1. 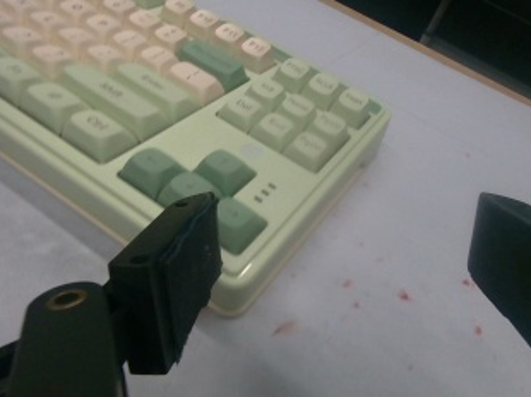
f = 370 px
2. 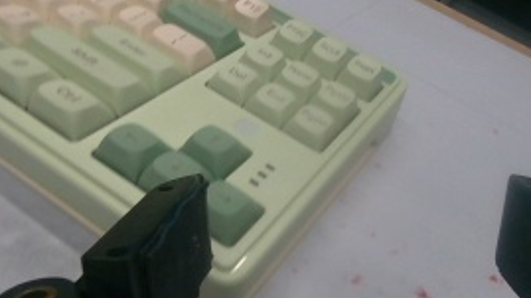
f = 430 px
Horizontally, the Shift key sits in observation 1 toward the left.
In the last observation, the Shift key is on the left.
